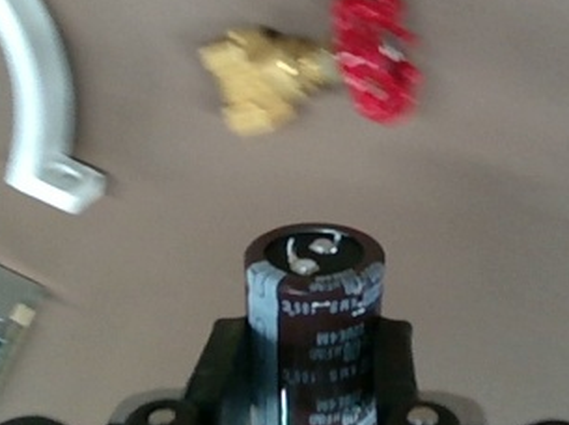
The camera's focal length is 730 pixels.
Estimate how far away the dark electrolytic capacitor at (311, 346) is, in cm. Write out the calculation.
True size ≈ 2.5 cm
Opposite edges: (252, 346), (372, 346)
Size in the image = 372 − 252 = 120 px
Depth = focal length × true size ÷ size in the image = 730 × 2.5 ÷ 120 = 15.2 cm
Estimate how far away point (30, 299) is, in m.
0.312
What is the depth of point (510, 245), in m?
0.305
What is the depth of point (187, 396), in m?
0.127
